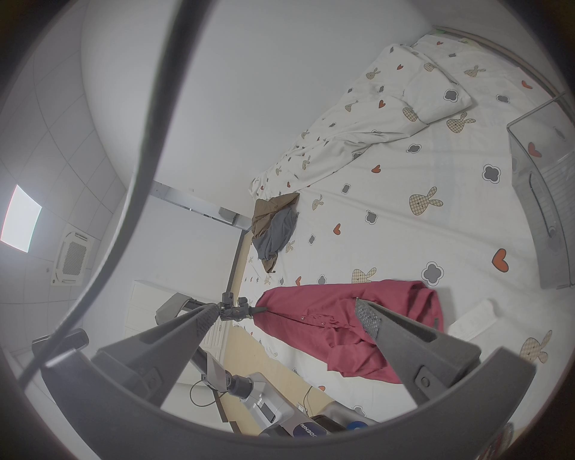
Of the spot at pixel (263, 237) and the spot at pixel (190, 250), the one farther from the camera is the spot at pixel (190, 250).
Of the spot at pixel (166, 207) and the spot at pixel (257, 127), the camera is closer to the spot at pixel (257, 127).
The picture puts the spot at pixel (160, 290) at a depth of 2.37 m.
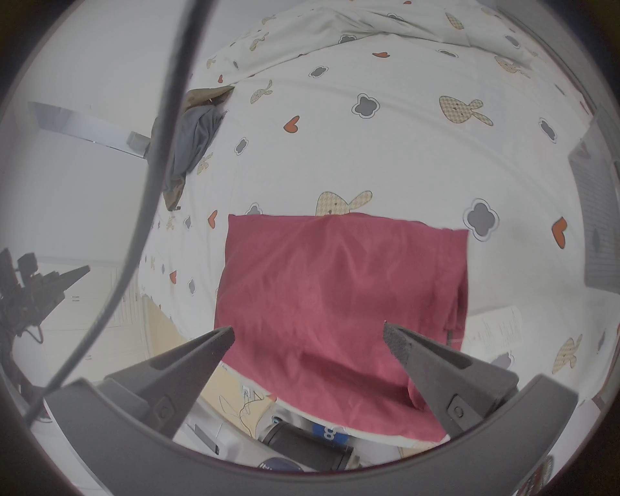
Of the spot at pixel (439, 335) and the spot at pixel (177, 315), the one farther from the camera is the spot at pixel (177, 315).
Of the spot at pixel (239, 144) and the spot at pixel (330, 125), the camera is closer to the spot at pixel (330, 125).
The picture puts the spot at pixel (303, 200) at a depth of 0.25 m.
